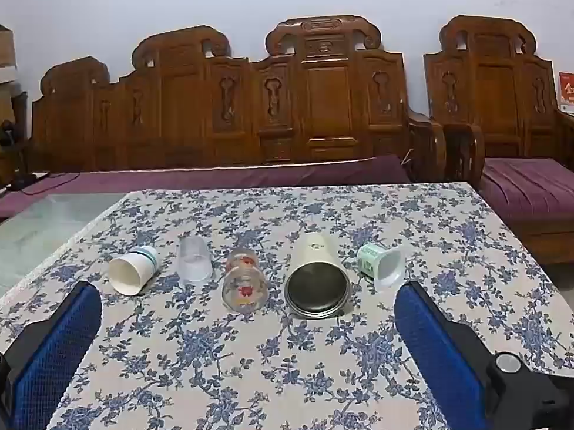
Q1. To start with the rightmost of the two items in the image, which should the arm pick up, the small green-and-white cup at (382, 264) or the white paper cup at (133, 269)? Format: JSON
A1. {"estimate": "the small green-and-white cup"}

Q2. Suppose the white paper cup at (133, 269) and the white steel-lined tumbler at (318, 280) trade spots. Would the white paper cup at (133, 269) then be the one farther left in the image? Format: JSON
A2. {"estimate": "no"}

